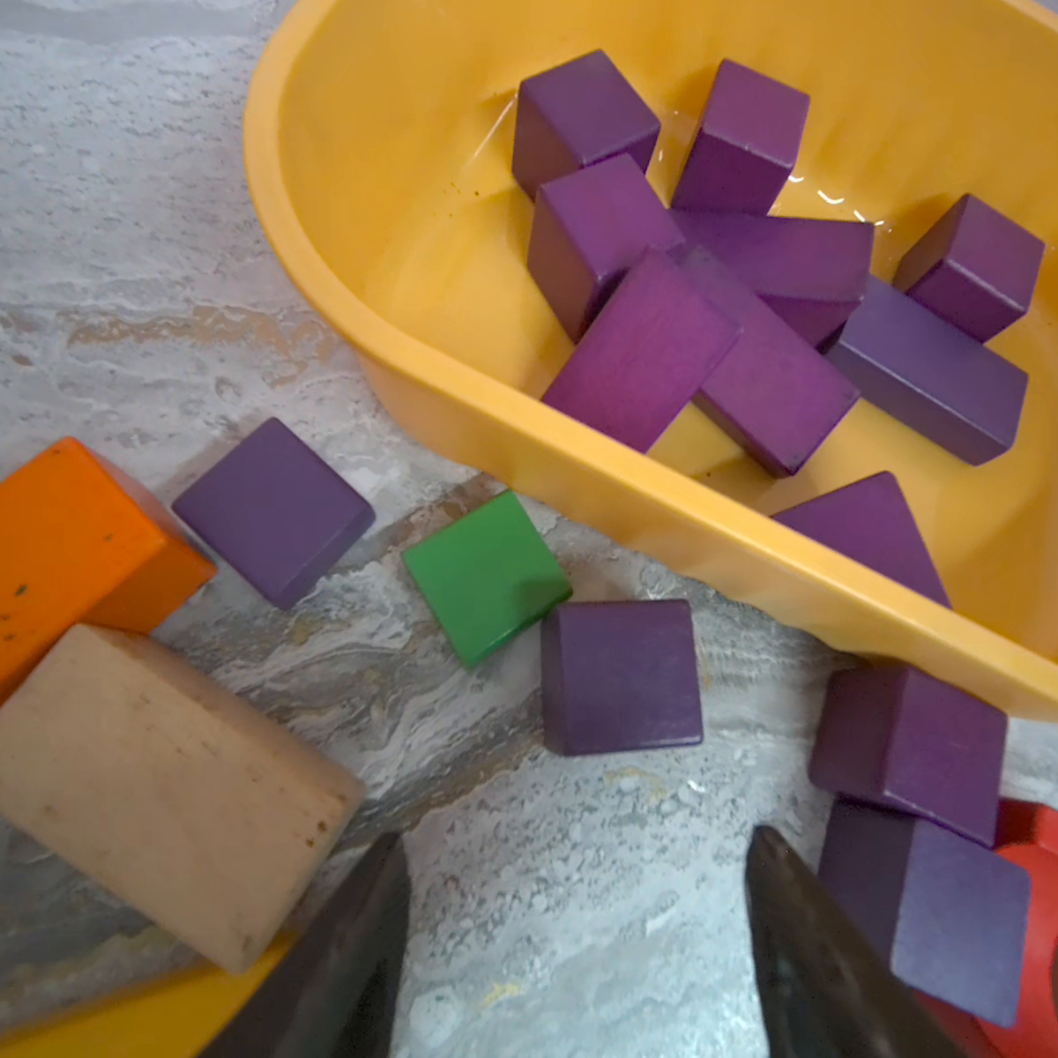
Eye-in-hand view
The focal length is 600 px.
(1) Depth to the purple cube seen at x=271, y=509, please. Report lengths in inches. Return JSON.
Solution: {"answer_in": 5.3}
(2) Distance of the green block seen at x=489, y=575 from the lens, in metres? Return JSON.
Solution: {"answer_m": 0.140}
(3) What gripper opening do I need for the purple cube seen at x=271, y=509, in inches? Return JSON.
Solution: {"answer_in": 1.3}
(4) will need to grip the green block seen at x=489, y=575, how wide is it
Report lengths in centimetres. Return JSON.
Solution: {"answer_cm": 3.0}
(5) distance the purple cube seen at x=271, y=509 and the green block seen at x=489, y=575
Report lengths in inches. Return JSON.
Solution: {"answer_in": 2.0}
